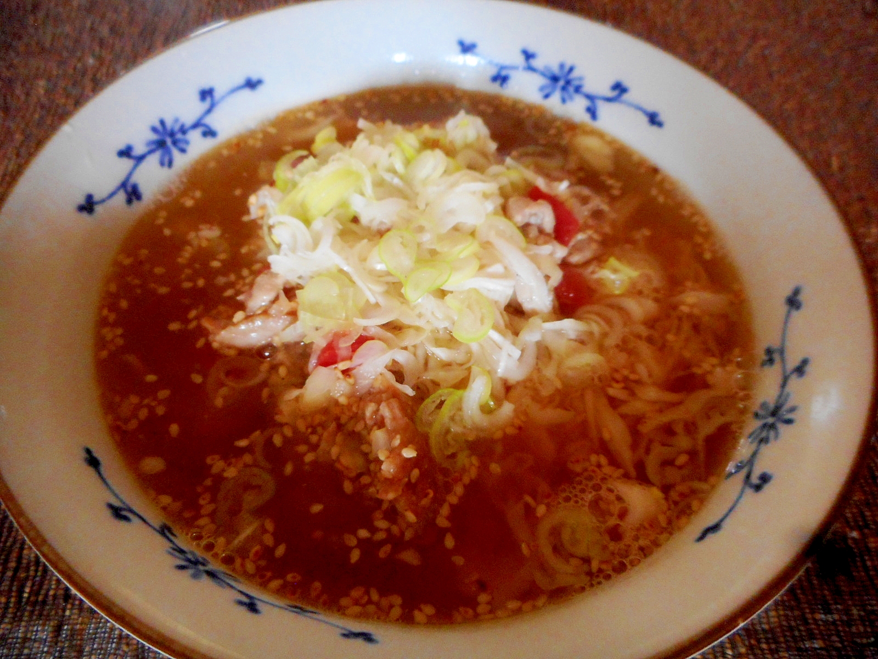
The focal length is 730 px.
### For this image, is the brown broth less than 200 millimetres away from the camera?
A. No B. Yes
B.

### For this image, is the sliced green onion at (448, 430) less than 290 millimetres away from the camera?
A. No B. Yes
B.

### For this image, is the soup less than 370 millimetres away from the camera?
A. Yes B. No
A.

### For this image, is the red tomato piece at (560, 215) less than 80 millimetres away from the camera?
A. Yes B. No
B.

